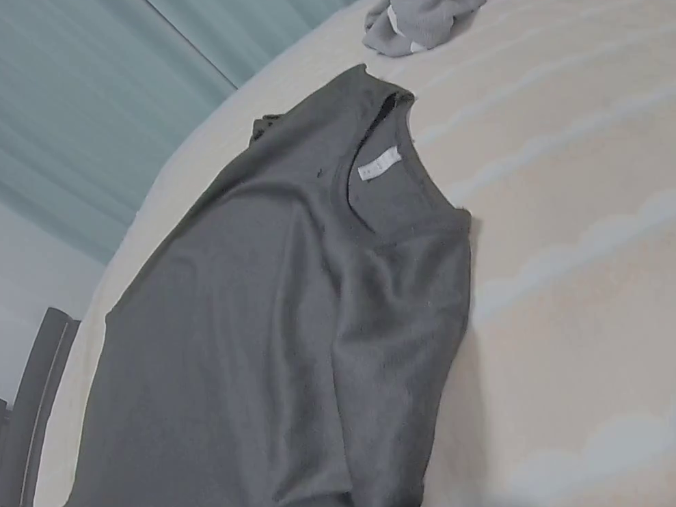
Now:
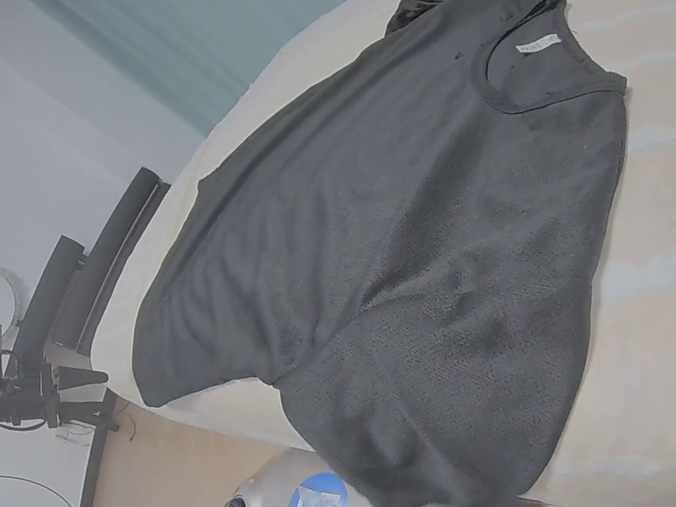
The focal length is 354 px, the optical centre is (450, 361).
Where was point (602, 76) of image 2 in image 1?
[443, 206]
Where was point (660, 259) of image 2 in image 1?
[524, 469]
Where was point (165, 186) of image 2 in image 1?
[75, 323]
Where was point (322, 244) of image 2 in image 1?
[207, 454]
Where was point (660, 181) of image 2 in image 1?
[513, 358]
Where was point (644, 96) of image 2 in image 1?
[486, 230]
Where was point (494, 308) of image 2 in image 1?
out of view
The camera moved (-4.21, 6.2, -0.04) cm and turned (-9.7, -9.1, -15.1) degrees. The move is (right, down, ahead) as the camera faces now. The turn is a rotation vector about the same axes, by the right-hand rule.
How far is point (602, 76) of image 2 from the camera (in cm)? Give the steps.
In image 1: (443, 206)
Lens distortion: too large to triangulate
Depth by eye ≈ 15.8 cm
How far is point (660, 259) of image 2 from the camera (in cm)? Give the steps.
In image 1: (524, 469)
Lens distortion: too large to triangulate
Depth by eye ≈ 11.6 cm
